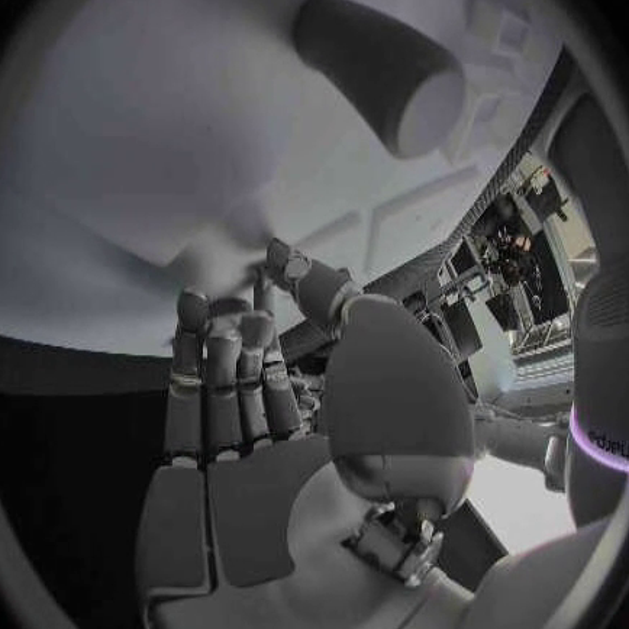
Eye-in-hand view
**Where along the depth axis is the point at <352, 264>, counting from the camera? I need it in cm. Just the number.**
19.0

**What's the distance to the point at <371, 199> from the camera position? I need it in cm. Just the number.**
12.0

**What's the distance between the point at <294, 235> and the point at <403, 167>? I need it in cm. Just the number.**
7.8

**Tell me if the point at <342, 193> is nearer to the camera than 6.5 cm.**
No.

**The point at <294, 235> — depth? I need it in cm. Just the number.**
11.9

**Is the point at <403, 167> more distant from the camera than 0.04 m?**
Yes.

